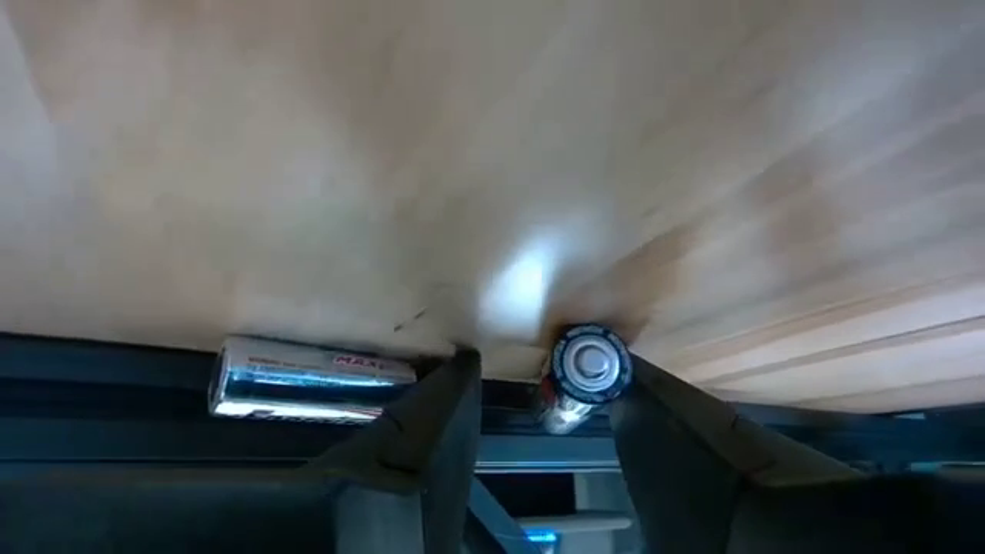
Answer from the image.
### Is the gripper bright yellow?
No, it's black.

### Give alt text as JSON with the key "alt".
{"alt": "A black gripper around an upright battery, with another battery lying to the left by a pale wooden surface"}

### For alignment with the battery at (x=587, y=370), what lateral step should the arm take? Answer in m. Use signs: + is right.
+0.006

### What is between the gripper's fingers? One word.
Battery

